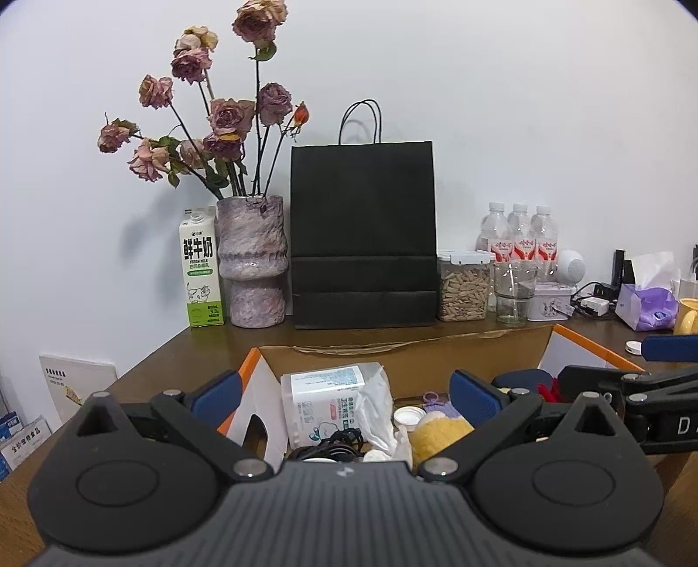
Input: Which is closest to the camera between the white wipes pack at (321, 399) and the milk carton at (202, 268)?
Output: The white wipes pack
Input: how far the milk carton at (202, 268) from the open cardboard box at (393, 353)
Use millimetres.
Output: Approx. 438 mm
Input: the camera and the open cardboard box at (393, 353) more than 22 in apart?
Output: No
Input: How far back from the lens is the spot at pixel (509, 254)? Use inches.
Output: Approx. 24 in
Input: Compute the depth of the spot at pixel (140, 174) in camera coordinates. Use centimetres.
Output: Approx. 42 cm
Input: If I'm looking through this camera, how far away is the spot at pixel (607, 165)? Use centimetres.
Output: Approx. 60 cm
